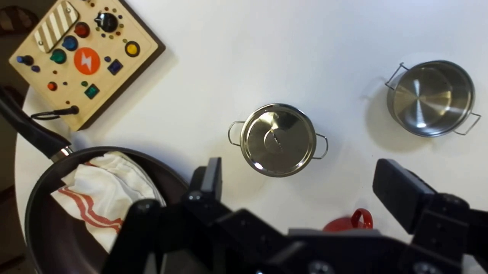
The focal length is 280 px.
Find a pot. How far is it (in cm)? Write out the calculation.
Position in the image: (431, 96)
Endpoints: (430, 61), (435, 136)
Size in pixels = sqrt((435 - 430)^2 + (136 - 61)^2) = 75 px
Real size ≈ 9.9 cm
Depth = focal length * real size / size in pixels = 280 * 9.9 / 75 = 37.0 cm
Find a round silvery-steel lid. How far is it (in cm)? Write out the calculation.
Position in the image: (278, 138)
Endpoints: (240, 140), (316, 140)
Size in pixels = 316 - 240 = 76 px
Real size ≈ 9.7 cm
Depth = focal length * real size / size in pixels = 280 * 9.7 / 76 = 35.7 cm
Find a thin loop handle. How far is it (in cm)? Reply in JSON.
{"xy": [322, 156], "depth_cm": 43.0}
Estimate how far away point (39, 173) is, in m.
0.499
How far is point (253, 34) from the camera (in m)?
0.410
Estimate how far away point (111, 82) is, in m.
0.426
